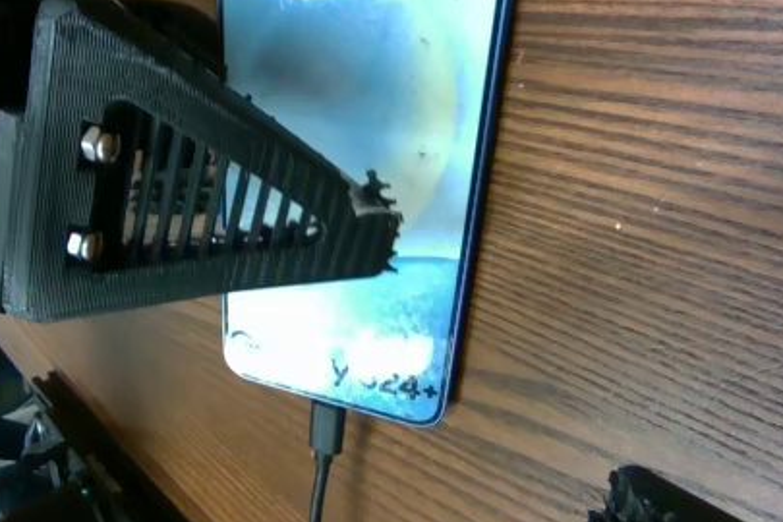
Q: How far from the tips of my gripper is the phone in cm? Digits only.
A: 13.4
